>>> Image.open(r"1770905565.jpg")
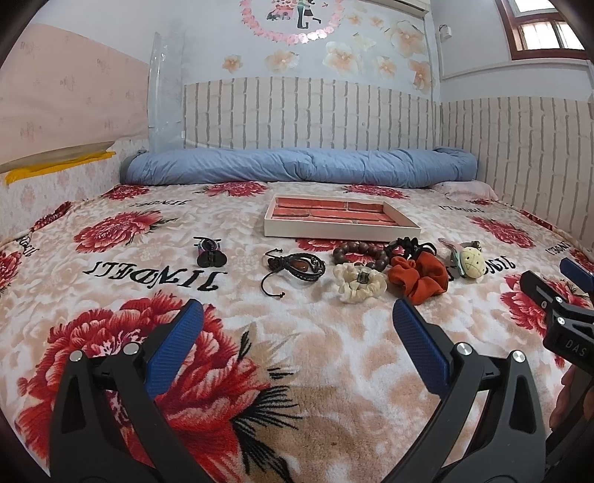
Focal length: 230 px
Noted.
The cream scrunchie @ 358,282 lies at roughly 29.3 centimeters from the camera.
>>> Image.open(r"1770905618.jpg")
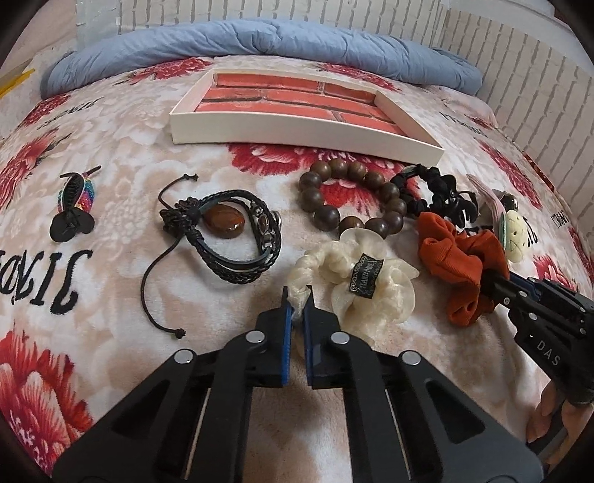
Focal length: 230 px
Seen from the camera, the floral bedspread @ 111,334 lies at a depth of 9.2 centimeters.
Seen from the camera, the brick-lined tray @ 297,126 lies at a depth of 21.1 centimeters.
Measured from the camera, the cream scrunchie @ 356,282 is 12.4 centimeters away.
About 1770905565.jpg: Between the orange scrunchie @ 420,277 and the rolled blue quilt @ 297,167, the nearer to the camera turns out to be the orange scrunchie.
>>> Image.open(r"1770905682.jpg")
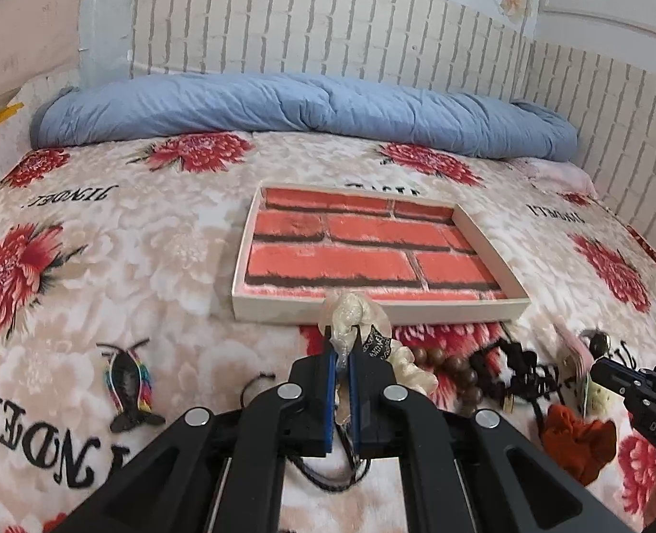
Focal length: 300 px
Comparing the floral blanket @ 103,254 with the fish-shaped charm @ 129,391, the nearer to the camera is the fish-shaped charm.
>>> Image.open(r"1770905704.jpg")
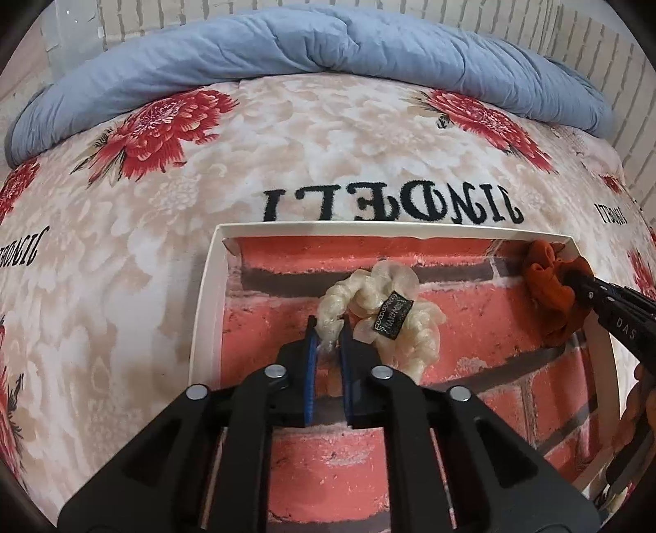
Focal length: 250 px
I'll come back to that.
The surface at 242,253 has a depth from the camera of 15.6 centimeters.
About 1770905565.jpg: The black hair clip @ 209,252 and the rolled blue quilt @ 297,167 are 76.7 centimeters apart.
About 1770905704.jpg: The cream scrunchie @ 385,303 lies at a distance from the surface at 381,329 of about 1.5 centimeters.
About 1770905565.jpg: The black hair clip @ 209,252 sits 34.5 centimeters from the camera.
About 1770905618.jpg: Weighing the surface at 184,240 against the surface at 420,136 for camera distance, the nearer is the surface at 184,240.
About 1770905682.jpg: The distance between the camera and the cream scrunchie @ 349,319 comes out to 12.6 centimeters.
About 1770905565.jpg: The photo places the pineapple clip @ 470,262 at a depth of 30.6 centimeters.
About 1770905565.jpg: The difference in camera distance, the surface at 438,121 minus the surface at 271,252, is 95.3 centimeters.
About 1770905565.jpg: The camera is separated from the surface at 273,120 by 131.5 centimeters.
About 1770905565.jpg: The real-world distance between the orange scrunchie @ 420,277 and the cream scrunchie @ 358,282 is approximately 8.7 centimeters.
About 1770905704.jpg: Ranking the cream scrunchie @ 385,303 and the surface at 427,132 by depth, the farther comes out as the surface at 427,132.
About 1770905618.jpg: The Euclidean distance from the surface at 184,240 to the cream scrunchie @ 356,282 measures 11.3 centimeters.
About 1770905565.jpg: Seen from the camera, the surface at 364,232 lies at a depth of 44.5 centimeters.
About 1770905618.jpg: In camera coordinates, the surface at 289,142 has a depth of 22.6 centimeters.
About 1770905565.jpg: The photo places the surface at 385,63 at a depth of 117.6 centimeters.
